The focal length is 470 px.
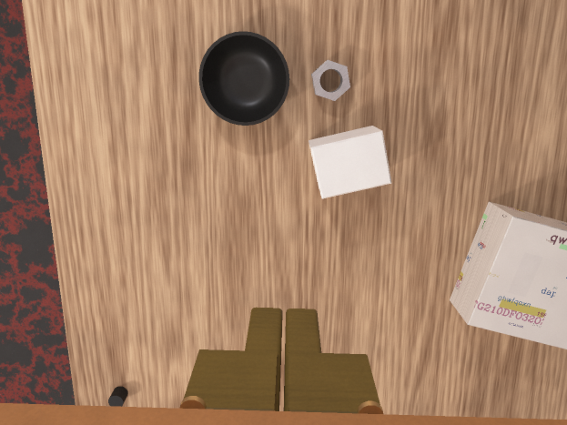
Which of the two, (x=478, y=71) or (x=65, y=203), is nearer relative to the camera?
(x=478, y=71)

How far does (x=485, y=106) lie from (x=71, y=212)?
16.62 inches

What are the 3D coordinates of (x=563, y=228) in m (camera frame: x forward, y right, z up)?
(0.432, 0.257, -0.015)

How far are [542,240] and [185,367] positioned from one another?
389 millimetres

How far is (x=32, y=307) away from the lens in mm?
1278

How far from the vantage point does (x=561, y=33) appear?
1.417 feet

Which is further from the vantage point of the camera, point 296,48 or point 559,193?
point 559,193

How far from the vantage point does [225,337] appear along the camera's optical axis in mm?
519

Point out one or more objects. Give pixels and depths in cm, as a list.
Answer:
- cap [118, 397]: 52.1 cm
- bowl [244, 78]: 44.1 cm
- nut [343, 80]: 42.8 cm
- block [350, 161]: 41.3 cm
- box [521, 278]: 43.9 cm

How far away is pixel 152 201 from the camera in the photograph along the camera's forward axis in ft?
1.567

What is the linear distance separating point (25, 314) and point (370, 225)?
45.44 inches

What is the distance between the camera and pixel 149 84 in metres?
0.447

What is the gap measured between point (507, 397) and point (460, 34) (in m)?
0.399

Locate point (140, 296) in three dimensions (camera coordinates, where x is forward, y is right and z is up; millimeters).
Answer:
(506, -153, -90)

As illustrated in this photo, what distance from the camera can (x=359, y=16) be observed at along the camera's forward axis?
429 mm

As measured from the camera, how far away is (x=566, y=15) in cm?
42.8

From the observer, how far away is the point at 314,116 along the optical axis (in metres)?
0.454

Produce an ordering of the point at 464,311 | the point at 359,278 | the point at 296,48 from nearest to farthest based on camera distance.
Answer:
the point at 296,48, the point at 464,311, the point at 359,278
